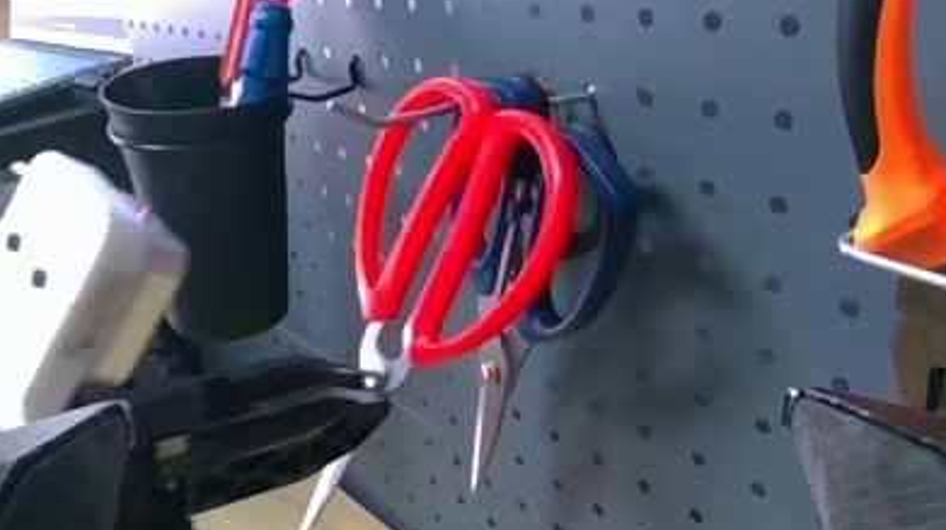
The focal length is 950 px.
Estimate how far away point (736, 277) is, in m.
0.297
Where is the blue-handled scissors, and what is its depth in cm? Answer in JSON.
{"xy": [608, 238], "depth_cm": 30.0}
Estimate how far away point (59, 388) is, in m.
0.226
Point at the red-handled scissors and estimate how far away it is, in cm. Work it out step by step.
Pixel: (463, 185)
Edge pixels: (378, 382), (514, 110)
Span in the image = √((514 − 378)² + (382 − 110)²) = 304 px
Real span ≈ 9.4 cm
Distance from the camera = focal length × real span / span in the image = 950 × 9.4 / 304 = 29.4 cm
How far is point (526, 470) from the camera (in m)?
0.430
